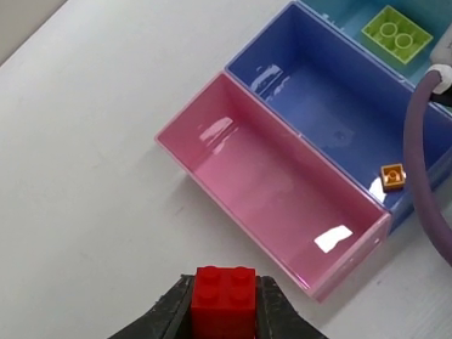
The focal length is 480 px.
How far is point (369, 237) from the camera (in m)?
0.305
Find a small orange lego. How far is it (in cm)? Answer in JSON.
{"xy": [393, 174], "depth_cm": 36.8}
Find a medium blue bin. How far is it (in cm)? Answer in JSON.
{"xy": [335, 95], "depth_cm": 40.2}
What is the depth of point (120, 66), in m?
0.468
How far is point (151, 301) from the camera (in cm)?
40.4
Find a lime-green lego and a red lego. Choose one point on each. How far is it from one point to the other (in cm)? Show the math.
Lime-green lego: at (390, 30), depth ≈ 38.7 cm
Red lego: at (225, 292), depth ≈ 12.2 cm
Difference in the image plane ≈ 22.1 cm
Depth difference = 38.7 − 12.2 = 26.5 cm
Total distance = √(difference in the image plane² + depth difference²) = √(22.1² + 26.5²) = 34.5 cm
